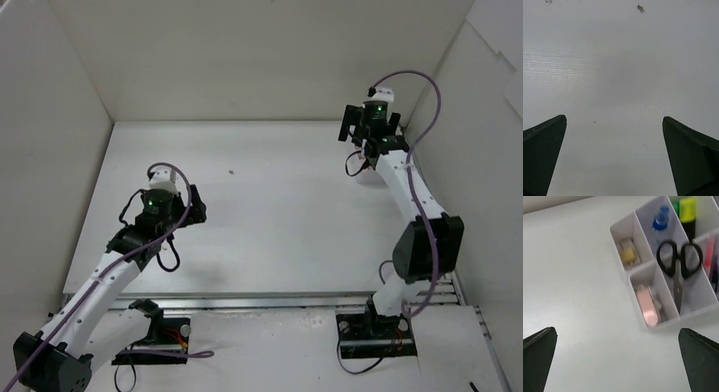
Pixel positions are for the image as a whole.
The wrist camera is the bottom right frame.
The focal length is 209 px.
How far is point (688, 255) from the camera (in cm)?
30.3
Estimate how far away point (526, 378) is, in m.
0.104
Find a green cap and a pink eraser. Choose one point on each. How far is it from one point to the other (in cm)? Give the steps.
Green cap: pixel (674, 204), depth ≈ 33.6 cm
Pink eraser: pixel (647, 304), depth ≈ 32.6 cm
Gap in the image plane ≈ 17.0 cm
Depth gap = 33.6 - 32.6 = 1.0 cm
Total distance = sqrt(gap in the image plane^2 + depth gap^2) = sqrt(17.0^2 + 1.0^2) = 17.0 cm
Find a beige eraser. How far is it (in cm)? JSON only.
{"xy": [628, 254], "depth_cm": 38.3}
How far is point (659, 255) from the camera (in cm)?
31.0
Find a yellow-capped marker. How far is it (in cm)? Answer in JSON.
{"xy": [688, 206], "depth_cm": 32.9}
